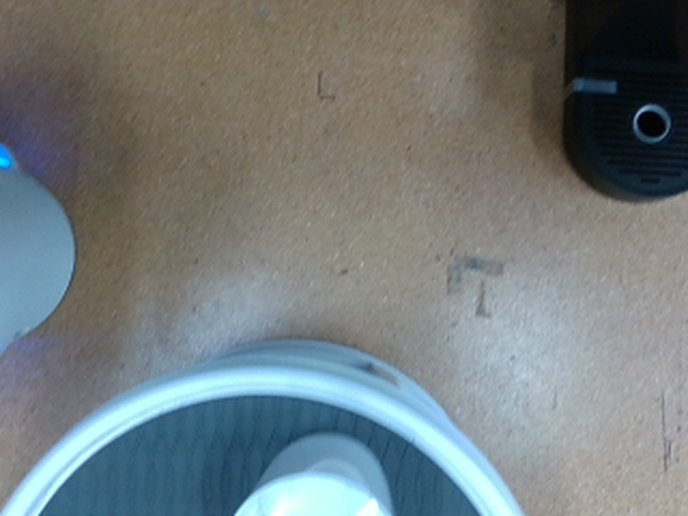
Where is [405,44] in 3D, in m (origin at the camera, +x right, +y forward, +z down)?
(0.041, 0.541, -0.175)

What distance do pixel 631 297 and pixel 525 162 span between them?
13.6 centimetres

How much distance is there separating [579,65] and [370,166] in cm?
17.7

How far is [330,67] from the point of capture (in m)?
0.540

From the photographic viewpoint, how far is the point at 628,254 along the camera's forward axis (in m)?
0.527

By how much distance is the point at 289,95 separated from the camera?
1.767ft

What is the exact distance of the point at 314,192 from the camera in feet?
1.748

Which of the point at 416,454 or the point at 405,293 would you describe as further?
the point at 405,293

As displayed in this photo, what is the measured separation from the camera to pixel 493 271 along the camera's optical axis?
0.527m

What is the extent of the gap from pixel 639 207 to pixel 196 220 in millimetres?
355

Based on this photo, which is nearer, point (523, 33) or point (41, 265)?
point (41, 265)

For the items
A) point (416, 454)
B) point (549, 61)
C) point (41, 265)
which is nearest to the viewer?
point (416, 454)

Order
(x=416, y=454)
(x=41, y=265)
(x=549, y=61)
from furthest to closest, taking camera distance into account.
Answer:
1. (x=549, y=61)
2. (x=41, y=265)
3. (x=416, y=454)

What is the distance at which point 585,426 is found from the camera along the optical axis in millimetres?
518

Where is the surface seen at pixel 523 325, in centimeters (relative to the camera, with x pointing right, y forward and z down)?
(13.4, 52.4, 5.4)

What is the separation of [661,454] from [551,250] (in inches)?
7.03

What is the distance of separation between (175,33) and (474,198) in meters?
0.279

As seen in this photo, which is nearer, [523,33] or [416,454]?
[416,454]

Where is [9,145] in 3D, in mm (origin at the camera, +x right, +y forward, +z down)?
(-280, 538, -91)

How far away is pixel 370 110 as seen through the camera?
537mm

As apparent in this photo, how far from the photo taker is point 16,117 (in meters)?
0.540

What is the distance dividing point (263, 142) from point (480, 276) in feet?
0.676

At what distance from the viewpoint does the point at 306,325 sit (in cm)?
52.5
